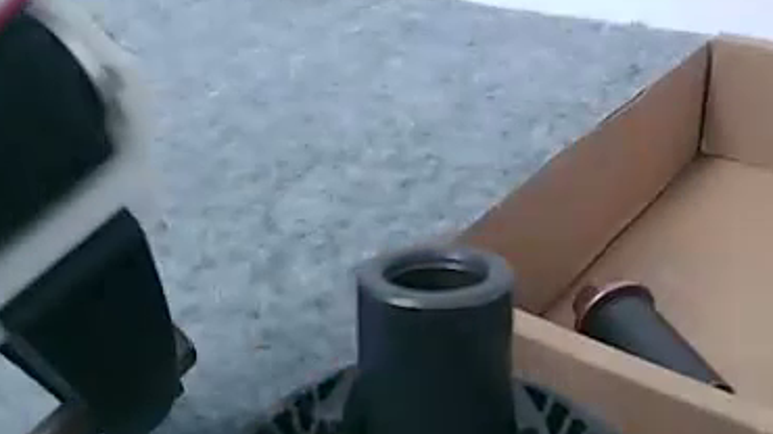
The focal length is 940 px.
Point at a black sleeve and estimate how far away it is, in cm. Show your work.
Location: (433, 382)
Edge pixels: (352, 407), (512, 407)
Span in the image = 512 - 352 = 160 px
Actual span ≈ 2.0 cm
Depth = focal length · actual span / span in the image = 940 · 2.0 / 160 = 11.8 cm
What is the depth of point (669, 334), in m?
0.20
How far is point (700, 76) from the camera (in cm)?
29.0
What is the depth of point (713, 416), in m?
0.16
